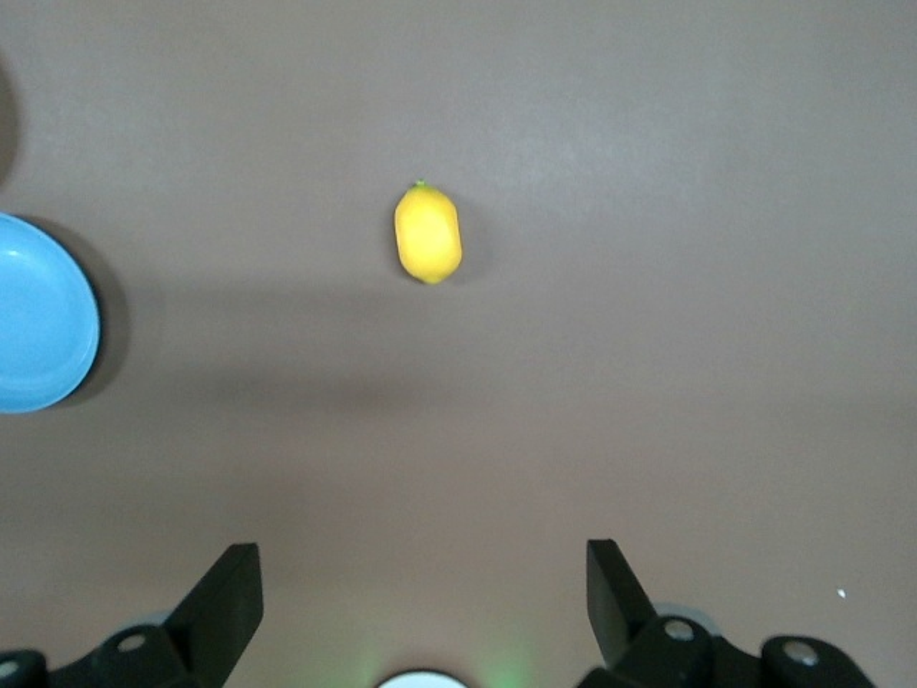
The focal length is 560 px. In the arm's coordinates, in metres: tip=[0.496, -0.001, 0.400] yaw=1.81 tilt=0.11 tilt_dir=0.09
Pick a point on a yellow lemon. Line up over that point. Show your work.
Yellow lemon: at (427, 237)
Spot straight below the gripper: (453, 316)
Offset right in the picture: about -0.019 m
Offset up in the picture: about 0.081 m
Picture right, in the arm's axes = (cos(yaw), sin(yaw)) = (cos(1.81), sin(1.81)) = (-0.237, 0.972)
Picture up, in the arm's axes = (-sin(yaw), cos(yaw)) = (-0.972, -0.237)
Move = offset right * picture right + offset up * picture up = -0.019 * (-0.237, 0.972) + 0.081 * (-0.972, -0.237) = (-0.074, -0.038) m
New position = tip + move = (0.496, -0.001) + (-0.074, -0.038) = (0.422, -0.039) m
Length of the move = sqrt((-0.074)^2 + (-0.038)^2) = 0.083 m
Lined up already (within 0.02 m)? 0.083 >= 0.02, so no
